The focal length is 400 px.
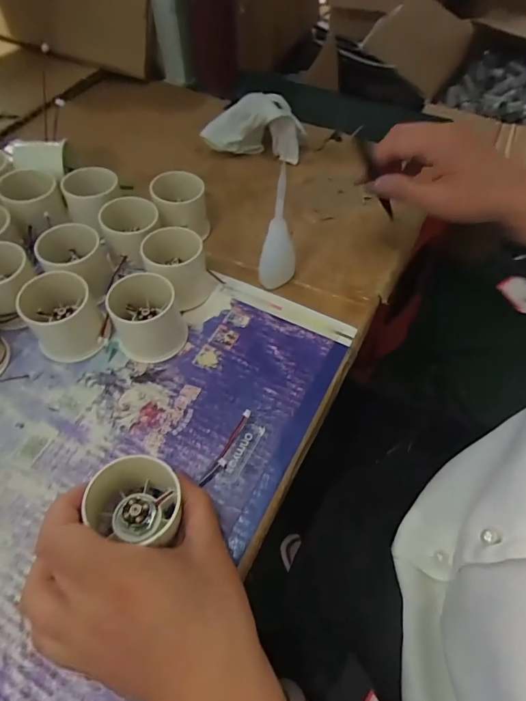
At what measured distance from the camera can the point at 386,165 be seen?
0.329m

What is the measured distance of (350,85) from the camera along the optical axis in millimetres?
1012

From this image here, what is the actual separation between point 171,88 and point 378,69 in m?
0.671

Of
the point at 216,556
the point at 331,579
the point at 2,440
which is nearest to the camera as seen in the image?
the point at 216,556

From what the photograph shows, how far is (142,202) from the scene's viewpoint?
1.198 feet

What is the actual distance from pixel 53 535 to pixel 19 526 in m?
0.091

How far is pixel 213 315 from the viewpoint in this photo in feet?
1.165

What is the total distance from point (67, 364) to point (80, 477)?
3.76 inches

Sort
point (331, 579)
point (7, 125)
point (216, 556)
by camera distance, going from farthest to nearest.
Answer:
point (7, 125) → point (331, 579) → point (216, 556)

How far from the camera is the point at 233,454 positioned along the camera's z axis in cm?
28.4

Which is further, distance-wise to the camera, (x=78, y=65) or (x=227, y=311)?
(x=78, y=65)

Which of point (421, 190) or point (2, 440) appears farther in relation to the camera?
point (421, 190)

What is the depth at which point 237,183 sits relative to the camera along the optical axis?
0.470m

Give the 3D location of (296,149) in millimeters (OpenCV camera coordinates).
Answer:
(39, -237, 473)

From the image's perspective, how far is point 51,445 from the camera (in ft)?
0.934

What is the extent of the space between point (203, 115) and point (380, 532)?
0.552 metres

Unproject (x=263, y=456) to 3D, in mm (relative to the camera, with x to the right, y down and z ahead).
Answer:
(0, 75, 285)

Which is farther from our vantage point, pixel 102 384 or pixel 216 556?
pixel 102 384

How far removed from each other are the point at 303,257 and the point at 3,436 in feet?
0.966

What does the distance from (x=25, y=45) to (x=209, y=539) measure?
2.544ft

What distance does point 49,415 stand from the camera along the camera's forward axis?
29.6cm

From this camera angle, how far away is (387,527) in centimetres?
33.3

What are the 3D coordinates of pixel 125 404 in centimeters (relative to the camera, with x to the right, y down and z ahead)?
(-10.5, 4.1, 30.3)
